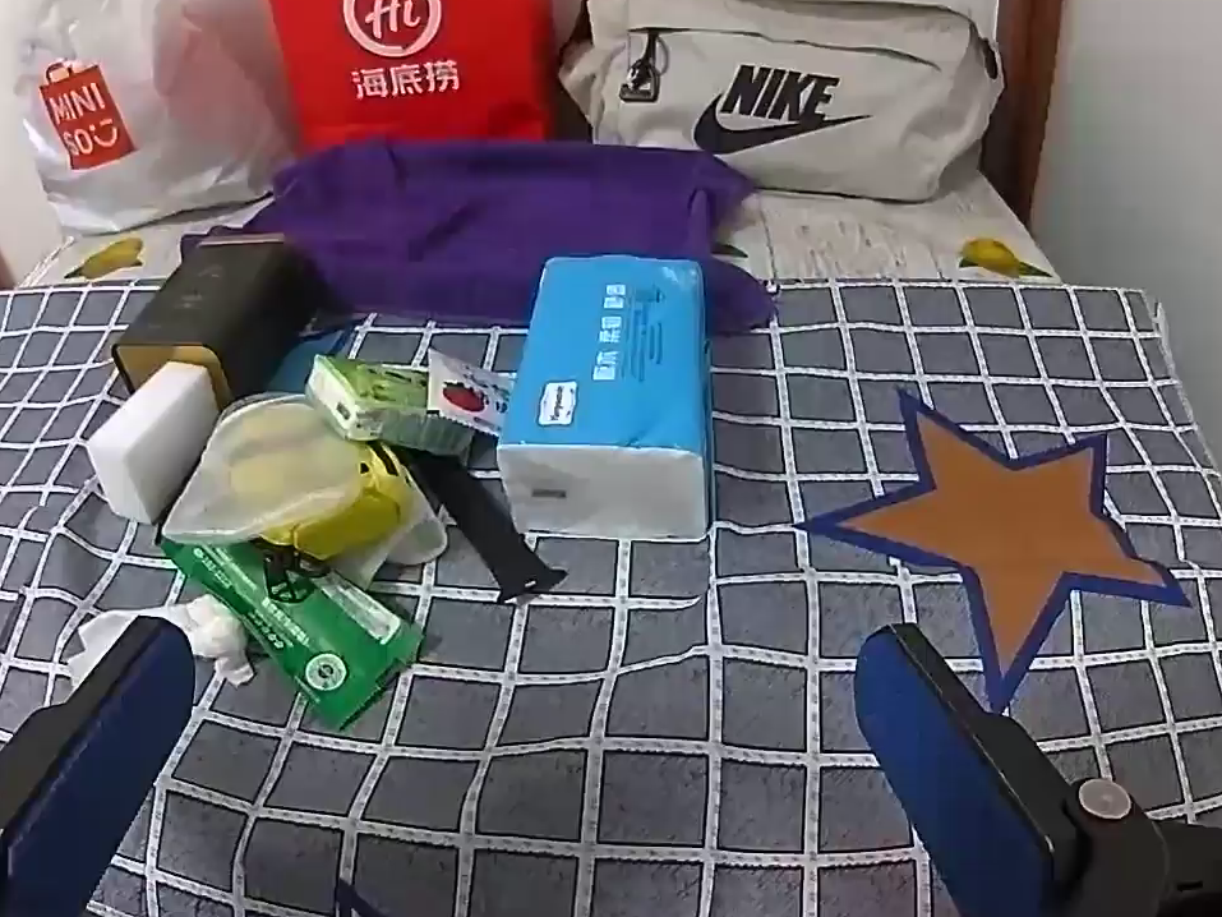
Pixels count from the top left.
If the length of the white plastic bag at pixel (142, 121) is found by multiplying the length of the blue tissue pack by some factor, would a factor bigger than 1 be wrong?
No.
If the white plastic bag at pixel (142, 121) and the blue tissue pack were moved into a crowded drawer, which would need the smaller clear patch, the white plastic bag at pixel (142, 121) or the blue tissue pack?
The blue tissue pack.
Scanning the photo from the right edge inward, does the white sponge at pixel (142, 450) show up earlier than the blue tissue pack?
No.
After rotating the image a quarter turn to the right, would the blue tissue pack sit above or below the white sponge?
Below.
